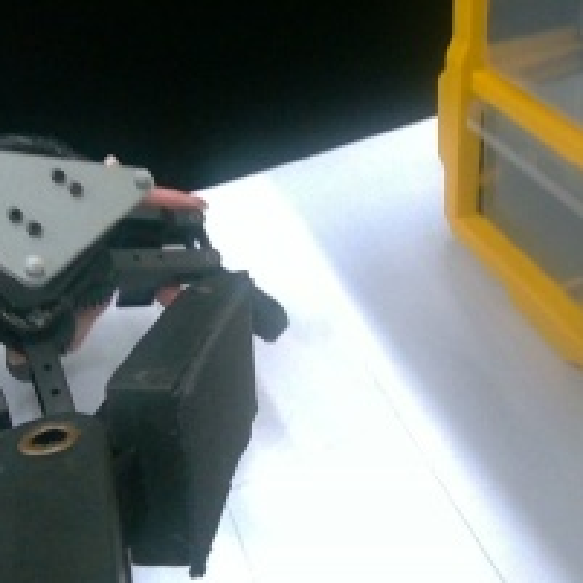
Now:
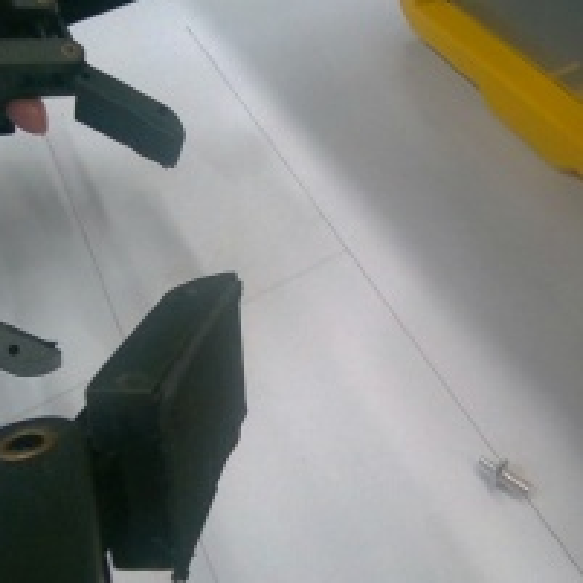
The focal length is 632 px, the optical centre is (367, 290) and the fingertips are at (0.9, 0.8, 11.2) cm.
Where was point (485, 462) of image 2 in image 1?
out of view
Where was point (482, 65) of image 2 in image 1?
[509, 272]
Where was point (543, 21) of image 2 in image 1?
[557, 247]
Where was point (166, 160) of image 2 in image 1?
[273, 343]
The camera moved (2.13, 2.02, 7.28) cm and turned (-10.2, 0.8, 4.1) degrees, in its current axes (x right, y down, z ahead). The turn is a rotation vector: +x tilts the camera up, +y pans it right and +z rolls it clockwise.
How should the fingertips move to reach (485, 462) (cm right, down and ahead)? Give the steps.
Same point in image 1: out of view, so can't triangulate
Depth ≈ 19.4 cm
Right of the camera = (x − centre x) × depth / focal length = (485 − 367) × 19.4 / 632 = 3.6 cm
Down from the camera = (y − centre y) × depth / focal length = (462 − 290) × 19.4 / 632 = 5.3 cm
Offset = (right, down, depth) − fingertips = (3.6, 5.3, 19.4) − (0.9, 0.8, 11.2) = (2.7, 4.5, 8.2) cm
Is that point where the fingertips would close? no
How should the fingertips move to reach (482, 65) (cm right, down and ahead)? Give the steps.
Same point in image 1: (509, 272)
Lens distortion: small
With the camera's turn undone = (509, 272) rotated by (10.2, -0.8, -4.1) degrees = (497, 148)
Shift in y = 148 − 65 = 83 px
Pixels from centre = 148 − 290 = -142 px
Depth = (focal length × move down − pixels from centre × move ahead) / shift = (632 × 2.02 − (-142) × 7.28) / 83 = (1276.64 − (-1033.76)) / 83 = 2310.4 / 83 = 27.8 cm
Right of the camera = (x − centre x) × depth / focal length = (482 − 367) × 27.8 / 632 = 5.1 cm
Down from the camera = (y − centre y) × depth / focal length = (65 − 290) × 27.8 / 632 = -9.9 cm
Offset = (right, down, depth) − fingertips = (5.1, -9.9, 27.8) − (0.9, 0.8, 11.2) = (4.2, -10.7, 16.6) cm
Is that point where the fingertips would close? no
